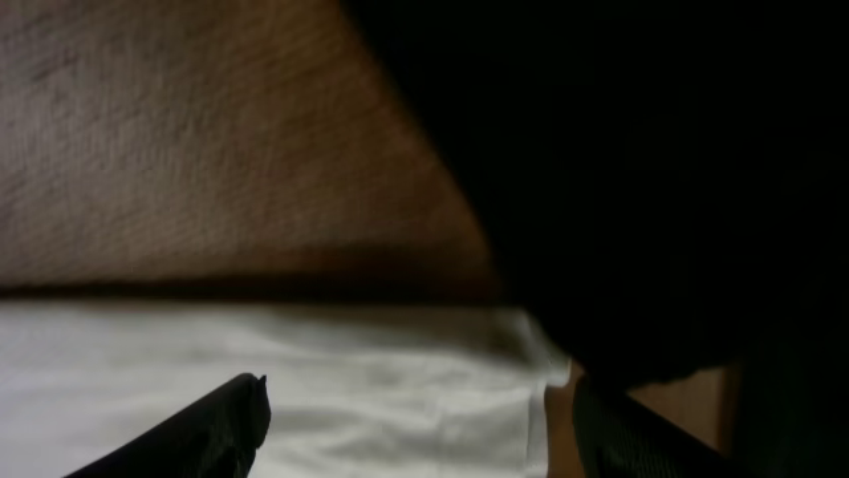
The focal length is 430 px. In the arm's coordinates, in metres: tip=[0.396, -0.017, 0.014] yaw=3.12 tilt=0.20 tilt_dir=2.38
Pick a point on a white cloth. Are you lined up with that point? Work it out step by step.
White cloth: at (407, 385)
Going straight down, the gripper lands at: (406, 318)
Offset right in the image ≈ 0.000 m
Offset up in the image ≈ -0.028 m
Image right, in the arm's axes = (cos(yaw), sin(yaw)) = (cos(3.12), sin(3.12)) = (-1.000, 0.022)
Image up, in the arm's axes = (-sin(yaw), cos(yaw)) = (-0.022, -1.000)
Move = offset right * image right + offset up * image up = 0.000 * (-1.000, 0.022) + (-0.028) * (-0.022, -1.000) = (0.001, 0.028) m
Target = tip + move = (0.396, -0.017) + (0.001, 0.028) = (0.397, 0.011) m
Length of the move = sqrt(0.001^2 + 0.028^2) = 0.028 m
Lined up (within 0.02 m)? 0.028 >= 0.02, so no
